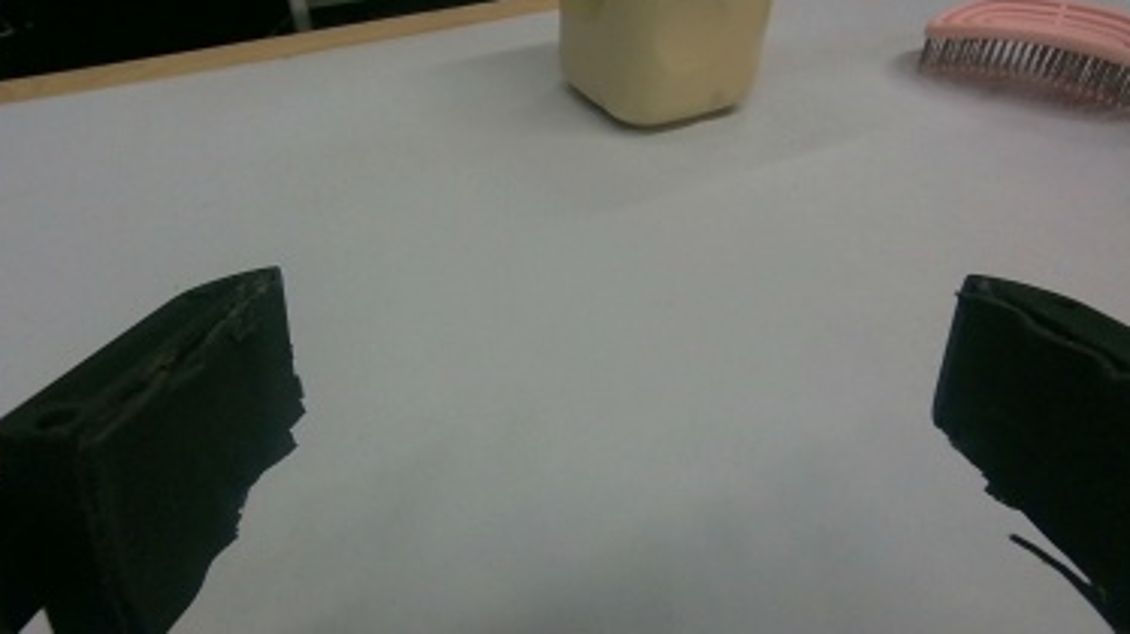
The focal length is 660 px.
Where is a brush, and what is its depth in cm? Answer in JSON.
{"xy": [1055, 43], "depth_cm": 34.1}
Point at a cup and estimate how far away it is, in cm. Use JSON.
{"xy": [669, 4], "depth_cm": 27.5}
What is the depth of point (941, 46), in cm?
38.7
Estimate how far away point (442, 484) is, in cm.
17.1
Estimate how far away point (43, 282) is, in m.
0.233
